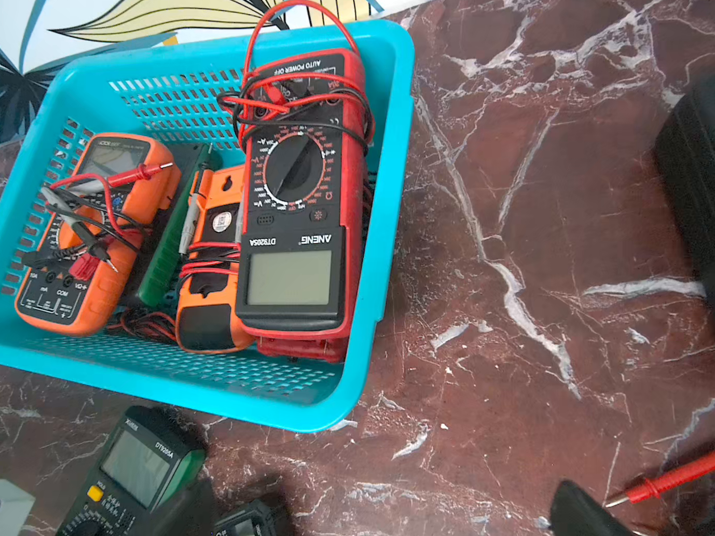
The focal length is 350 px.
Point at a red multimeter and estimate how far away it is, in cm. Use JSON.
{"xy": [307, 123], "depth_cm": 23.3}
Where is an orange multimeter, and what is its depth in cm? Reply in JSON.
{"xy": [210, 326], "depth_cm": 29.1}
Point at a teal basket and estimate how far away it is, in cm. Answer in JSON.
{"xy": [144, 92], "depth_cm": 33.6}
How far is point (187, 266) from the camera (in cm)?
30.9
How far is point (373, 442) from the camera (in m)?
0.28
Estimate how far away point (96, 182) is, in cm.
30.1
